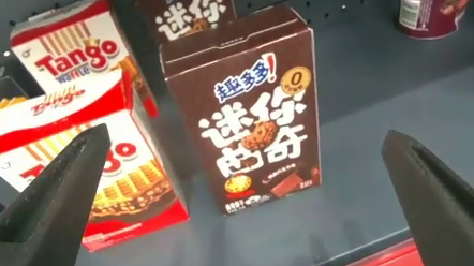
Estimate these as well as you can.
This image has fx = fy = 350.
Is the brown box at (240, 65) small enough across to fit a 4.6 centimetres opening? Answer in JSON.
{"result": false}

